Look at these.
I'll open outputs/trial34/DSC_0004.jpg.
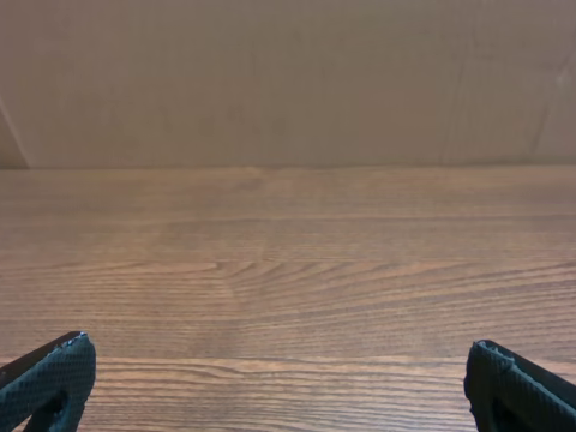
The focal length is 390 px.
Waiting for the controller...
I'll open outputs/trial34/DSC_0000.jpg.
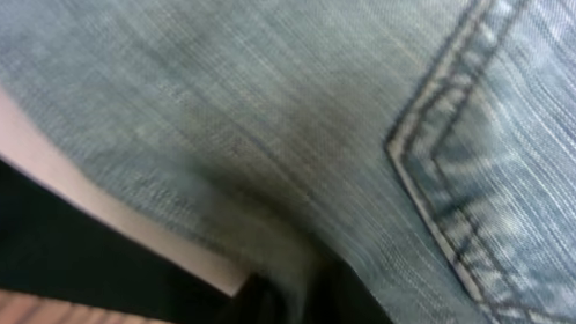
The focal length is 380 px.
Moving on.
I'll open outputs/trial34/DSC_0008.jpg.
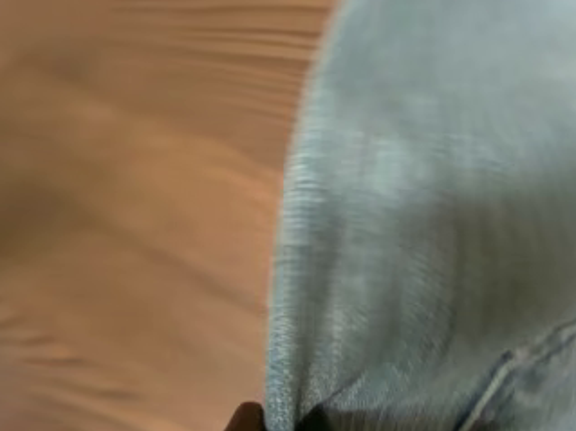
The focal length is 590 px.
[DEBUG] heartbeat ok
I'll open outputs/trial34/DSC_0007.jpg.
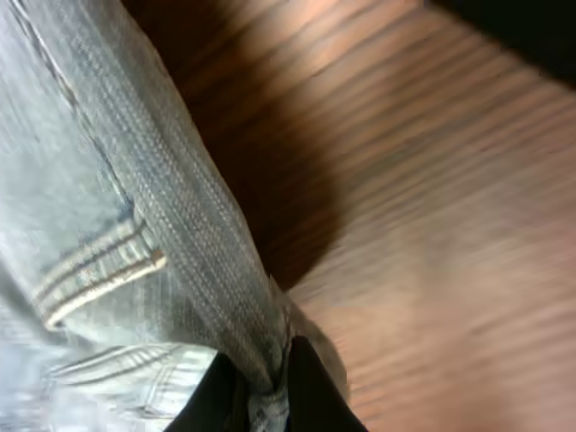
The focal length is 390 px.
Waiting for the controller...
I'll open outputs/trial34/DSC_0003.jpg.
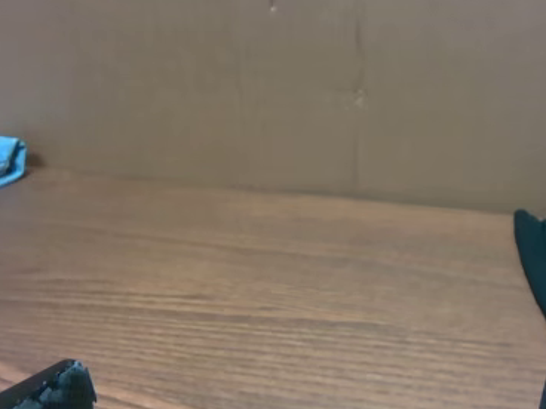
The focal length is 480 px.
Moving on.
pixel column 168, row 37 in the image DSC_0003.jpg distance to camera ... 25 inches
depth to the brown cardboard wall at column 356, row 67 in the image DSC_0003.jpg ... 22 inches
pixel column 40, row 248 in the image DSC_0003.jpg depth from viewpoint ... 22 inches
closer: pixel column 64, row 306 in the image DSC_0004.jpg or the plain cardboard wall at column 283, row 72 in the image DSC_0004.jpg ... pixel column 64, row 306 in the image DSC_0004.jpg
